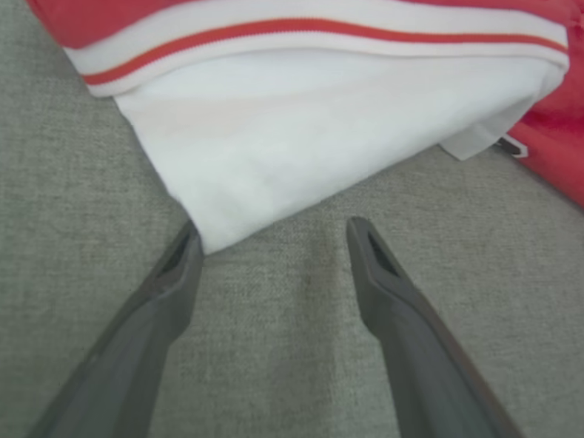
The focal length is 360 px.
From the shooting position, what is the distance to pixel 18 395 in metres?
0.07

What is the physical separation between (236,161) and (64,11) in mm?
53

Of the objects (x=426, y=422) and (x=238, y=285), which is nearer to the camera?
(x=426, y=422)

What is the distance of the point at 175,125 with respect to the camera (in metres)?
0.10

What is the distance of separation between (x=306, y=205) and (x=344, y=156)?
0.057 feet

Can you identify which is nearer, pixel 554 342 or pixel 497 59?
pixel 497 59

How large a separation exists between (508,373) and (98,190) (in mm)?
136

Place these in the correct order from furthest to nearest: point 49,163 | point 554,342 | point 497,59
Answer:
point 554,342 > point 497,59 > point 49,163

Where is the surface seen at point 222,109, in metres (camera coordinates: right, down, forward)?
(-0.020, -0.031, 0.100)

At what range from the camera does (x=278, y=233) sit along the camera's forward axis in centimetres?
10.5

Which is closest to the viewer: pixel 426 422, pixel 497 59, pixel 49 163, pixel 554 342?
pixel 426 422

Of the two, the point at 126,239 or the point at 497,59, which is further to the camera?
the point at 497,59

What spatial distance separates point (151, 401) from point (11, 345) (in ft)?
0.12

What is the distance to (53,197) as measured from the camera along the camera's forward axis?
8.7cm

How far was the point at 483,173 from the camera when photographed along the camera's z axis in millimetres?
145

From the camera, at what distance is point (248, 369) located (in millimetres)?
92

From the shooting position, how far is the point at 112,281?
0.09 m

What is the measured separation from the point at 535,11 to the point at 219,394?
148 millimetres

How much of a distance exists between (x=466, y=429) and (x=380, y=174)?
3.26 inches

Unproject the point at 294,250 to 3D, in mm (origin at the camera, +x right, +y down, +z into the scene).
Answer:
(0, 9, 105)

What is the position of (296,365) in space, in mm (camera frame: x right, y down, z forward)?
(1, 38, 97)

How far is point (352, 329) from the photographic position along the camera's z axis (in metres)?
0.10

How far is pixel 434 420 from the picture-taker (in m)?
0.06
